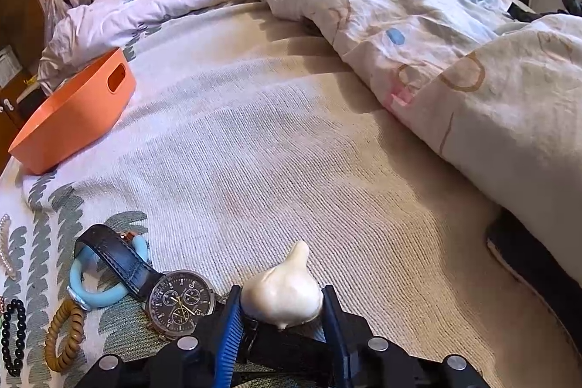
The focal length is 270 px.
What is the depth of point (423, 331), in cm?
11.5
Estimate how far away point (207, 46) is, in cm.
35.7
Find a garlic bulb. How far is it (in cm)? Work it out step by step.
Location: (285, 297)
Edges: (268, 269), (308, 320)
Span in the image = √((308 − 268)² + (320 − 269)²) = 65 px
True span ≈ 2.7 cm
Depth = focal length × true span ÷ span in the image = 270 × 2.7 ÷ 65 = 11.2 cm
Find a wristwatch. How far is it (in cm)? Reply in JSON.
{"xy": [176, 299], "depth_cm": 12.8}
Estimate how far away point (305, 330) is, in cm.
11.6
